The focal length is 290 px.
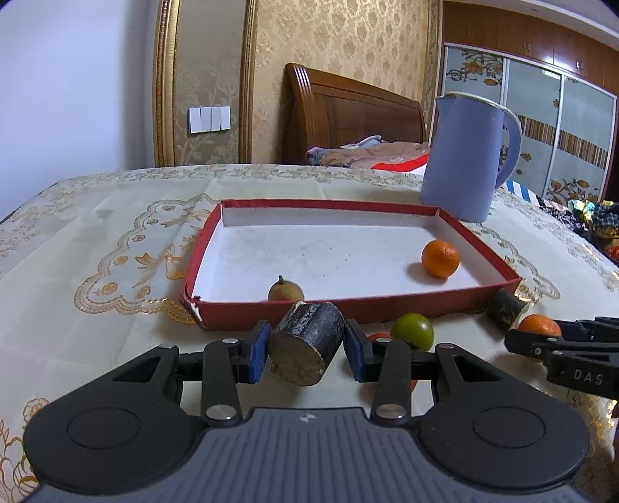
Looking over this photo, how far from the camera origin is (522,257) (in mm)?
368

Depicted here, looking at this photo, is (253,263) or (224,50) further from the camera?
(224,50)

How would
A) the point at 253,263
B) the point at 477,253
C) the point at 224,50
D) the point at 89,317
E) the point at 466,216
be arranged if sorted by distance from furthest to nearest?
the point at 224,50, the point at 466,216, the point at 477,253, the point at 253,263, the point at 89,317

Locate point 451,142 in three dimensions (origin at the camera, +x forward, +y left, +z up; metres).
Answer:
(0.449, -0.262, 0.208)

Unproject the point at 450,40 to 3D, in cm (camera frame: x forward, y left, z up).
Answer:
(255.4, -182.9, 275.7)

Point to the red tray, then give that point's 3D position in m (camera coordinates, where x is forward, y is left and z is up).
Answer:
(271,310), at (0.200, 0.025, -0.037)

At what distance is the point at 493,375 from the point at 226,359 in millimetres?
83

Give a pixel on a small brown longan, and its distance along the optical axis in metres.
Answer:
(285, 291), 0.225 metres

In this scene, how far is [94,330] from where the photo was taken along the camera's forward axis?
0.191 meters

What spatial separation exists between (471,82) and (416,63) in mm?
1203

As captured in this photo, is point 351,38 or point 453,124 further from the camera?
point 351,38

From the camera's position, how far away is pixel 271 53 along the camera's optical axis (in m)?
1.033

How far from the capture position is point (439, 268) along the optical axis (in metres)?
0.288

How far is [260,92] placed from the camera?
1088mm

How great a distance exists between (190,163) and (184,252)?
773 millimetres

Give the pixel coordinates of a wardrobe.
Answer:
[542,128]

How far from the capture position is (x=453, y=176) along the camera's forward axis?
18.26 inches

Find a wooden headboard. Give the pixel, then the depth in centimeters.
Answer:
(348, 112), 146.1 centimeters

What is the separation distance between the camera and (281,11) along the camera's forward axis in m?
0.953

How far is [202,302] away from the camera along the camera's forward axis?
0.621 ft

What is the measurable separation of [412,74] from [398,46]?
428 mm
